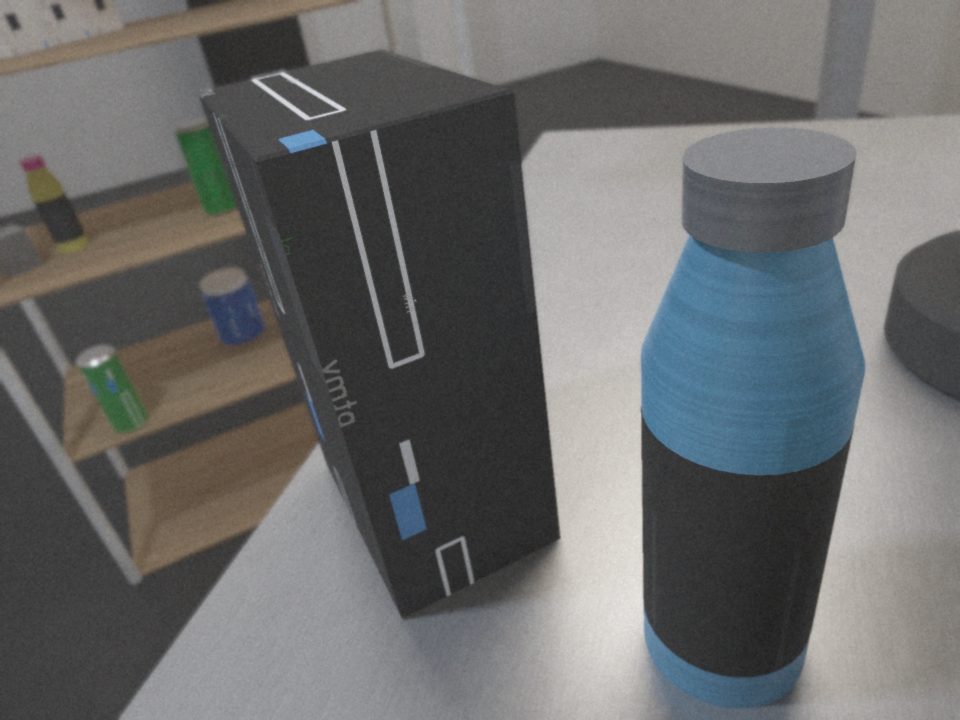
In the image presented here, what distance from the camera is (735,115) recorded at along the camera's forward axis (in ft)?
9.131

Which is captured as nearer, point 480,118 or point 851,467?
point 480,118

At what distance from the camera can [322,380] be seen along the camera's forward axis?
0.609ft

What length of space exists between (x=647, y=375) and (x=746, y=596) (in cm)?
6.0

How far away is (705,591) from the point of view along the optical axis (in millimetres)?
171

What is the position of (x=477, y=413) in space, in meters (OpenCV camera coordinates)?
(-0.001, 0.016, 0.206)

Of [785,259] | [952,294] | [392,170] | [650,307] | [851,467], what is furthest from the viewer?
[650,307]

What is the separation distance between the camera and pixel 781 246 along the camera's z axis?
0.125 meters

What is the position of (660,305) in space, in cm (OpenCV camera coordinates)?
(4.0, -1.2, 15.4)

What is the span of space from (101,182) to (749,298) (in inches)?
138.90

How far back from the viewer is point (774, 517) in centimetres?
15.2

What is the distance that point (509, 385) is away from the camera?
8.14 inches

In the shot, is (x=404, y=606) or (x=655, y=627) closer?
(x=655, y=627)

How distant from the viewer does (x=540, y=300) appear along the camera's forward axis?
395 mm

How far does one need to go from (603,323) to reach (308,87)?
210 millimetres

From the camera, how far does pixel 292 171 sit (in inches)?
5.94

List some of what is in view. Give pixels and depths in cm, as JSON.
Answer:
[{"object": "box", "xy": [403, 303], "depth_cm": 17.8}]

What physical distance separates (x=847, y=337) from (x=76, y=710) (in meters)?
1.190
